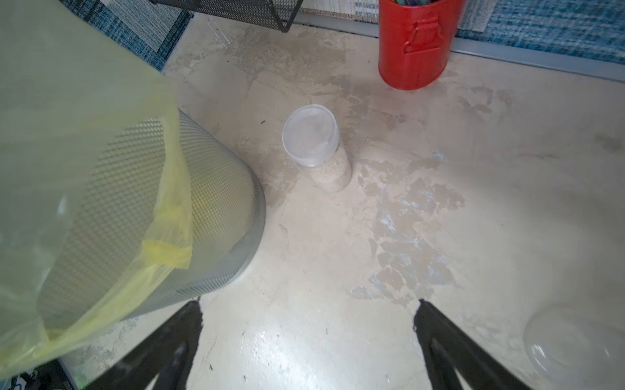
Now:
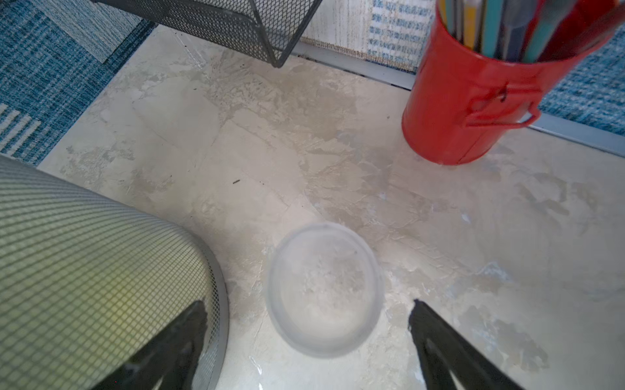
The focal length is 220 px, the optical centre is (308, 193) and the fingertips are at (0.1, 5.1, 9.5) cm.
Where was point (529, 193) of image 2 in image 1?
[465, 102]
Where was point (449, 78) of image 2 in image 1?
[389, 23]
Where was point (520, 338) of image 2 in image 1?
[448, 192]
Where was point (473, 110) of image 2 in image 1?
[408, 42]
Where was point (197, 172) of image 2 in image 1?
[236, 119]
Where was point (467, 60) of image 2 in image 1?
[393, 9]
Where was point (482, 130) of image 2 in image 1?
[418, 57]
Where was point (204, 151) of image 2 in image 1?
[239, 104]
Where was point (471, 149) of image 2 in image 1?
[420, 74]
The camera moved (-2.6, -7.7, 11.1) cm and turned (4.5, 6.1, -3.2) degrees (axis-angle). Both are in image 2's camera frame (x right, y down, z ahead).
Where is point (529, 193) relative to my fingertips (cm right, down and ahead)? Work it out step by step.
Same point in image 1: (465, 102)
Lens distortion: small
Corrected for the turn = (465, 102) rotated by (-4.5, -6.1, 3.2) degrees = (432, 134)
Shift in x = 432 - 529 = -97 px
Pixels from centre = 432 - 308 = 124 px
Depth = (focal length · move right - pixels from centre · move ahead) / shift = (220 · (-2.6) - 124 · 11.1) / (-97) = (-572 - 1376.4) / (-97) = -1948.4 / (-97) = 20.1 cm
Right of the camera = (x - centre x) · depth / focal length = (529 - 308) · 20.1 / 220 = 20.2 cm
Down from the camera = (y - centre y) · depth / focal length = (193 - 193) · 20.1 / 220 = 0.0 cm
From the fingertips = (right, down, depth) - fingertips = (20.2, 0.0, 20.1) - (0.1, 5.1, 9.5) = (20.1, -5.1, 10.6) cm
Between the fingers? no
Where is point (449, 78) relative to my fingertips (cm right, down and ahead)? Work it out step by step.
Same point in image 1: (389, 23)
Lens distortion: small
Corrected for the turn = (389, 23) rotated by (-4.5, -6.1, 3.2) degrees = (368, 58)
Shift in x = 368 - 449 = -81 px
Pixels from centre = 368 - 308 = 60 px
Depth = (focal length · move right - pixels from centre · move ahead) / shift = (220 · (-2.6) - 60 · 11.1) / (-81) = (-572 - 666) / (-81) = -1238 / (-81) = 15.3 cm
Right of the camera ≈ 9.8 cm
Down from the camera ≈ -7.4 cm
From the fingertips = (right, down, depth) - fingertips = (9.8, -7.4, 15.3) - (0.1, 5.1, 9.5) = (9.7, -12.5, 5.8) cm
Between the fingers? no
